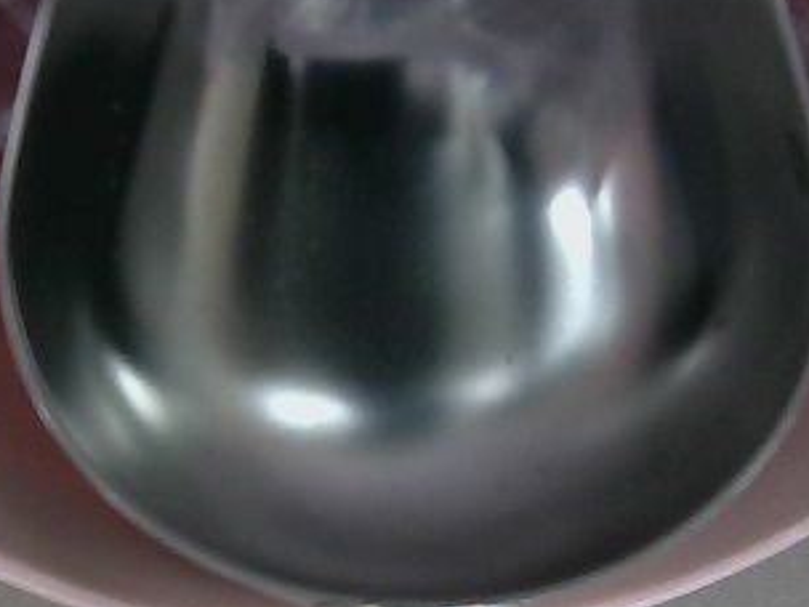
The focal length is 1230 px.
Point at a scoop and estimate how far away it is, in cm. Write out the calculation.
Pixel: (416, 272)
Opposite edges: (116, 505), (777, 432)
Span in the image = √((777 − 116)² + (505 − 432)²) = 665 px
True span ≈ 7.6 cm
Distance from the camera = focal length × true span / span in the image = 1230 × 7.6 / 665 = 14.1 cm
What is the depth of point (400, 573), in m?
0.131
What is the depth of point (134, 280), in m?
0.146
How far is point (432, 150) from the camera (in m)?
0.151
